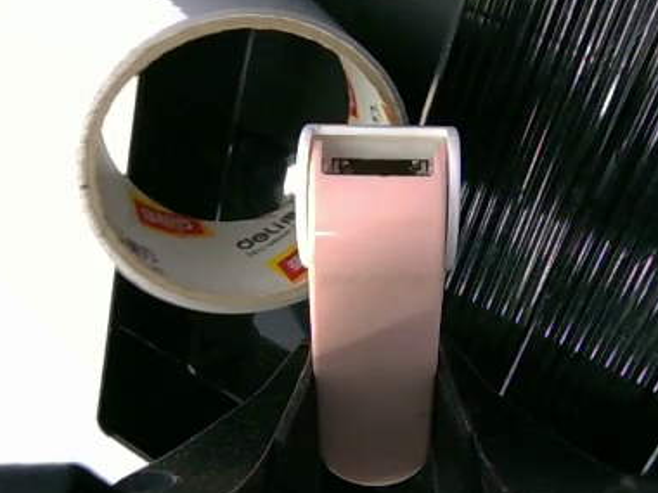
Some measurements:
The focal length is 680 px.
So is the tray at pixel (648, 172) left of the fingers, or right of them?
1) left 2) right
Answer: 2
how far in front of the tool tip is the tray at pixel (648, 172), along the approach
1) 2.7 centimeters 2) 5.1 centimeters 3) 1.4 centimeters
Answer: 2
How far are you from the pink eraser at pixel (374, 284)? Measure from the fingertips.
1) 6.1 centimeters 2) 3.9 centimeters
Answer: 2
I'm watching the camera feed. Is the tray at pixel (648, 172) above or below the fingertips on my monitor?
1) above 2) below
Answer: 1
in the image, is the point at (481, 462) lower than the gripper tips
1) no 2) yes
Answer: 2
